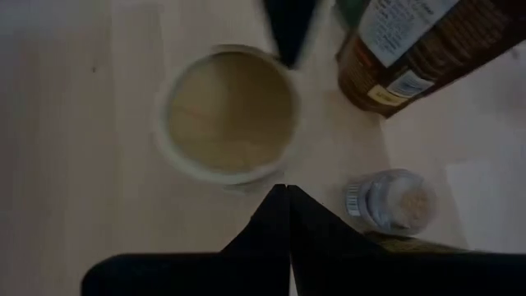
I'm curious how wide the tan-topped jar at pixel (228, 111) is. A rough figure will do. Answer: 5 centimeters
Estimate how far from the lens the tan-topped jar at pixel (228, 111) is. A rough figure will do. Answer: 11 centimeters
